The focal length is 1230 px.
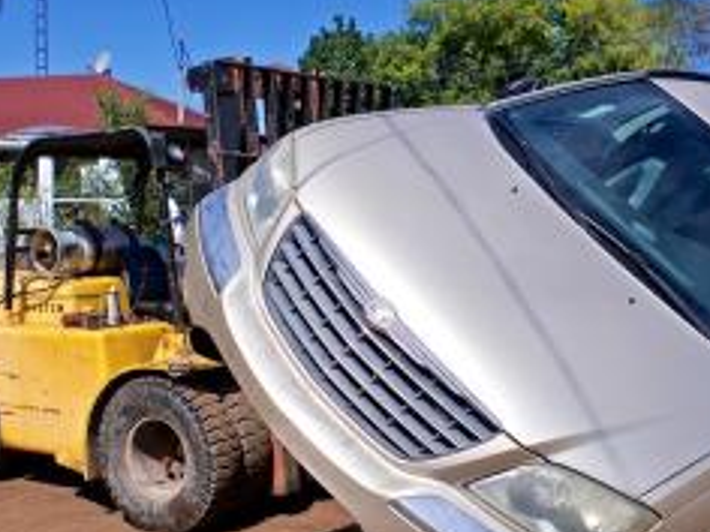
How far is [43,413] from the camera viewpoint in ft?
22.1

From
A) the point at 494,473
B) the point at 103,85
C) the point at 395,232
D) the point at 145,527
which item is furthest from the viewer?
the point at 103,85

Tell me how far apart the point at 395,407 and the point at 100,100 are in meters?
21.8

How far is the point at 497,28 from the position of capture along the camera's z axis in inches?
1220

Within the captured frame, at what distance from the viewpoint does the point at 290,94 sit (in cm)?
731

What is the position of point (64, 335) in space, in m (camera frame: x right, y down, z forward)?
(-1.50, 0.36, 6.51)

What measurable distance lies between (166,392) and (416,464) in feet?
8.60

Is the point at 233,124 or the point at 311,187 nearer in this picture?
the point at 311,187

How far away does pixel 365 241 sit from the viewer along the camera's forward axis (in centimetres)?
411

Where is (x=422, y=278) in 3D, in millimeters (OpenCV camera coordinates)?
(219, 39, 3924)

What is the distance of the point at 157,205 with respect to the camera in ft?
22.0

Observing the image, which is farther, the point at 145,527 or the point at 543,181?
the point at 145,527

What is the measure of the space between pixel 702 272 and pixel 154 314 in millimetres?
3253

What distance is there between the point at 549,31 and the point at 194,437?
2707 cm

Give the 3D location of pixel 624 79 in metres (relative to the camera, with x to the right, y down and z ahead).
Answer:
(1.17, -0.81, 5.26)

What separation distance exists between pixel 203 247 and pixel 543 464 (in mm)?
1765

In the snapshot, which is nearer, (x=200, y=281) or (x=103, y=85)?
(x=200, y=281)

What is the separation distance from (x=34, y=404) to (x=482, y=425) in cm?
391

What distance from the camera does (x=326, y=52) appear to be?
34383 millimetres

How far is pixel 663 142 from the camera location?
4.92 meters

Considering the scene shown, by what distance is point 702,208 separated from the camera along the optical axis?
15.1 ft

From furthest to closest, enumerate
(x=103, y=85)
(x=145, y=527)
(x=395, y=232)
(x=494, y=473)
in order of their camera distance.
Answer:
(x=103, y=85), (x=145, y=527), (x=395, y=232), (x=494, y=473)

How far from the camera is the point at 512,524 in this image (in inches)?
134
